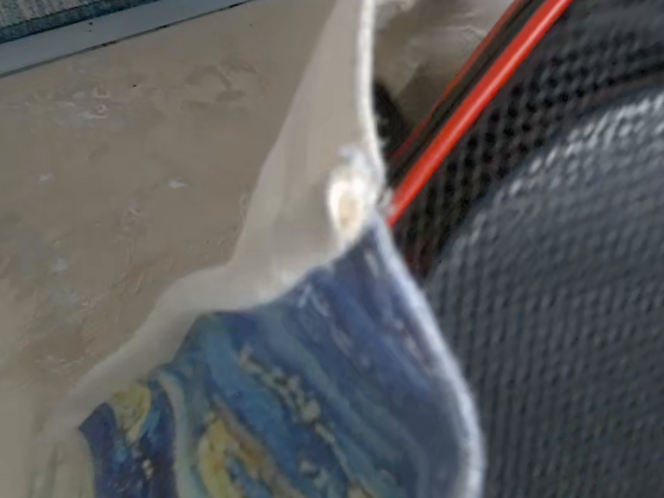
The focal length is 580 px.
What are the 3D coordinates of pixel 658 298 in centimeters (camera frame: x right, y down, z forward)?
(6.4, 0.9, 10.5)

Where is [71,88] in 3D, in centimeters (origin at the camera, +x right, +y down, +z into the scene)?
(-16.1, -9.7, 39.7)

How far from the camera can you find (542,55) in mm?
89

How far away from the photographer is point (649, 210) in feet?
0.32

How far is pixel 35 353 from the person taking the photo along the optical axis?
33.5 cm

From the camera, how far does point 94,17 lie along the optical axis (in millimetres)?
445

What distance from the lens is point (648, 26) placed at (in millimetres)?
88

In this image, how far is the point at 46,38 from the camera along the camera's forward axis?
16.68 inches

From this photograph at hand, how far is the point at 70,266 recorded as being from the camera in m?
0.35

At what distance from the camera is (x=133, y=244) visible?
36.4cm

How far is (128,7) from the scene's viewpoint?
45.3 cm

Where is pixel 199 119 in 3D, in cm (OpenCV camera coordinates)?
(-8.5, -8.2, 40.3)
